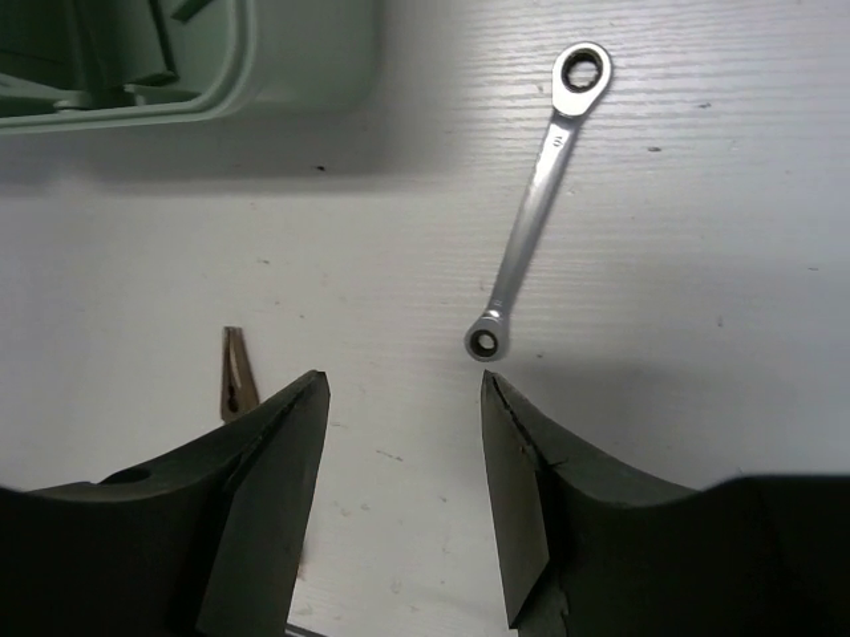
Prompt: Give me the fingertip distance to the small silver wrench at (488, 335).
Response: 10.1 centimeters

